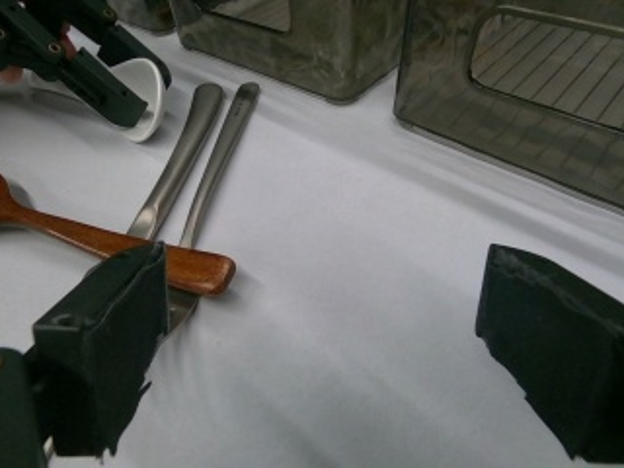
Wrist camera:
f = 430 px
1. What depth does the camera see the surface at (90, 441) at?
2.4 inches.
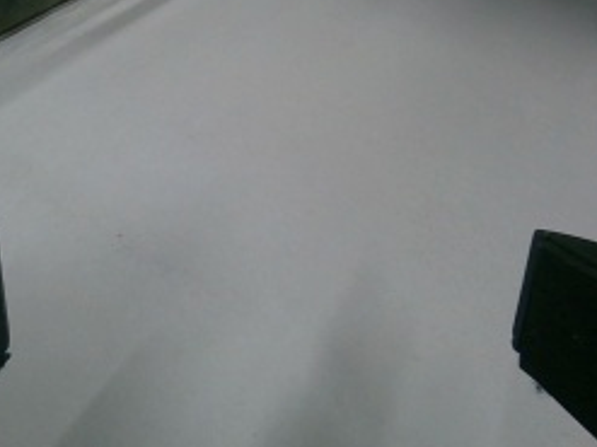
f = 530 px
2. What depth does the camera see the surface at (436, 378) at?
5.9 inches.
